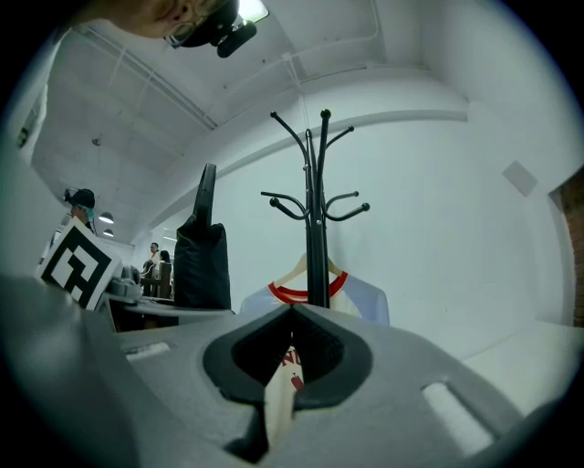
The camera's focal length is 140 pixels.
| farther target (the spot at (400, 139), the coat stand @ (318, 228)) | spot at (400, 139) |
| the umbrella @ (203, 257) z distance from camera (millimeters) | 138 |
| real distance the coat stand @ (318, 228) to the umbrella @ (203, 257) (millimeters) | 262 |
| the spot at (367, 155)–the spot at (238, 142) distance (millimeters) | 1351 |
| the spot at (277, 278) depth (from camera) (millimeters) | 709 |
